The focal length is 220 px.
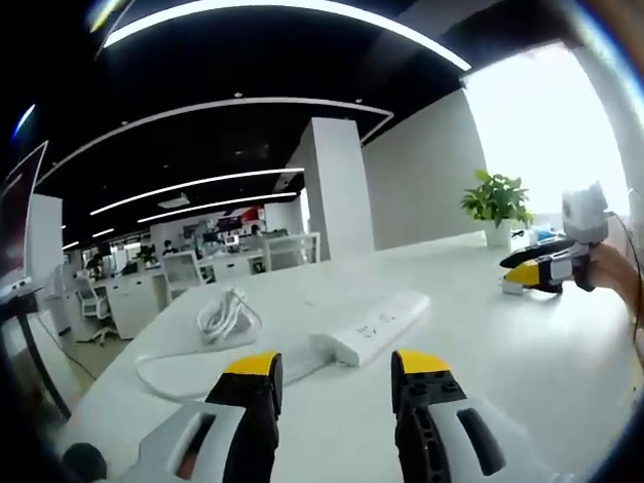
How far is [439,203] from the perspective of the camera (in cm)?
259.2

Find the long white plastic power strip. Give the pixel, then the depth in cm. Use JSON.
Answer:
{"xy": [371, 326], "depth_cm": 26.6}

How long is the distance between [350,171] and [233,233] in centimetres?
331.6

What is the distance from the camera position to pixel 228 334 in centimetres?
32.9

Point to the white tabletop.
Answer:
[527, 365]

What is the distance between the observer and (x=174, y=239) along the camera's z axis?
4530 mm

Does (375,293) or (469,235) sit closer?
(375,293)

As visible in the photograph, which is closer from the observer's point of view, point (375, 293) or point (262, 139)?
point (375, 293)

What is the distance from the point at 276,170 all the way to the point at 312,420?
5064mm

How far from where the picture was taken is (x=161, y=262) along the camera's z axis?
185.4cm

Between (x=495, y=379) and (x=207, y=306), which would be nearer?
(x=495, y=379)

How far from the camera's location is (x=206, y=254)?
8.341 feet

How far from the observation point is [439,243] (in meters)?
1.12

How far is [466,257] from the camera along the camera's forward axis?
2.204ft

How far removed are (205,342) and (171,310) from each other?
1.085 feet

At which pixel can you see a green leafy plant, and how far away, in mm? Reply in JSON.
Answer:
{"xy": [496, 203], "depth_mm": 697}

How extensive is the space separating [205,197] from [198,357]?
217.82 inches

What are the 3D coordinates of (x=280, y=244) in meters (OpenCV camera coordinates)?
(-0.323, 0.019, 1.688)

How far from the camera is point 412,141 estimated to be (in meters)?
2.80

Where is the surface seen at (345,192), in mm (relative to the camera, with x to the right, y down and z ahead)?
(364, -763, 3320)
